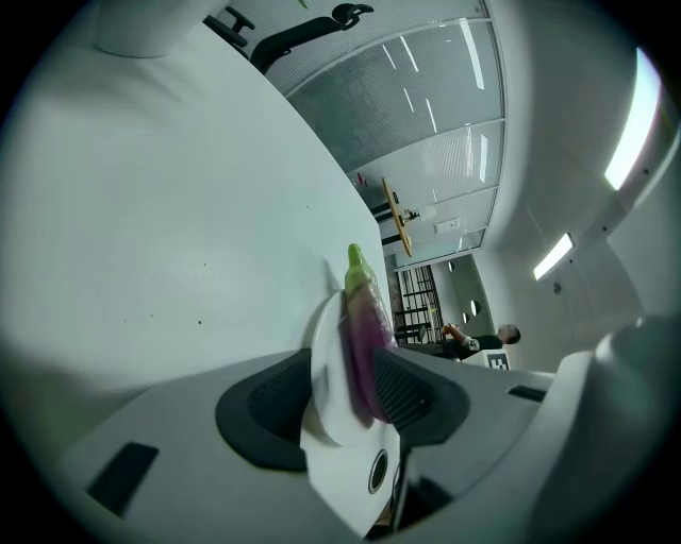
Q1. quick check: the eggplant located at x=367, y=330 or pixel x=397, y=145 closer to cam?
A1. The eggplant located at x=367, y=330.

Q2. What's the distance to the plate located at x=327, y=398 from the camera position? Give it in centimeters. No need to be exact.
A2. 10 cm.

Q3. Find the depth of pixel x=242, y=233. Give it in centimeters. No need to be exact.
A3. 9 cm.

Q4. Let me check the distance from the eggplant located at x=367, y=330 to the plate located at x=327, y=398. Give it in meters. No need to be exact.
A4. 0.06 m.

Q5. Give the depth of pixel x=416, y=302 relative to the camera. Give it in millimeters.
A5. 3957 mm.

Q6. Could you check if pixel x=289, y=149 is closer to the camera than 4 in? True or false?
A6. False.

